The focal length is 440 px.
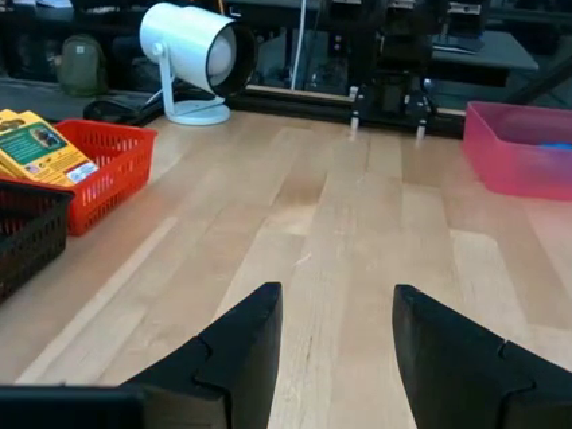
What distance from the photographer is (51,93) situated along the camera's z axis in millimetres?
3366

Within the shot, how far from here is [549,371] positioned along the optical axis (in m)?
0.062

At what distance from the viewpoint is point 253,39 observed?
25.24 inches

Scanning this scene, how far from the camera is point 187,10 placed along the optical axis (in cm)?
62.1

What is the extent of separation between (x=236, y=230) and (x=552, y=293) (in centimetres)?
29.1

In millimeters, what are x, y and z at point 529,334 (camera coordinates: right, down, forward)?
(186, 92, 324)

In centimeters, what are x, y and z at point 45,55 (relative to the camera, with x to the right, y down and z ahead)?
(-186.2, -122.6, 341.4)

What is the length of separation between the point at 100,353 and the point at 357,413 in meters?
0.171

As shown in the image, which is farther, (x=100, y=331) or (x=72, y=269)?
(x=72, y=269)

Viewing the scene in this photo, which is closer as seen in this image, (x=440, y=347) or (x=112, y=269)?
(x=440, y=347)

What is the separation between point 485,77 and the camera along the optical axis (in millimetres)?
1010

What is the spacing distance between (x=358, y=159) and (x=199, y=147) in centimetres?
22.1

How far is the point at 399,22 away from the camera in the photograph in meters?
0.534

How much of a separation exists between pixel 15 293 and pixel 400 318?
0.331 m

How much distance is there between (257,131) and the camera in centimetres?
68.5

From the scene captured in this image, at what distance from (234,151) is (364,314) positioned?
13.50 inches

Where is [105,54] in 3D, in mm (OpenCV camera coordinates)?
(-1251, -1111, 3066)

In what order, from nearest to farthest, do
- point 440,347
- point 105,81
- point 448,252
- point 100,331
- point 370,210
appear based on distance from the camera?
point 440,347
point 100,331
point 448,252
point 370,210
point 105,81

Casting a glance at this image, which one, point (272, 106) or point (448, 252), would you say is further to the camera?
point (272, 106)

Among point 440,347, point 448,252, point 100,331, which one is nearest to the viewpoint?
point 440,347

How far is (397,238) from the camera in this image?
0.433 m

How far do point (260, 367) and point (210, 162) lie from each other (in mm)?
510

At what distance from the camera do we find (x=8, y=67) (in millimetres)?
3478
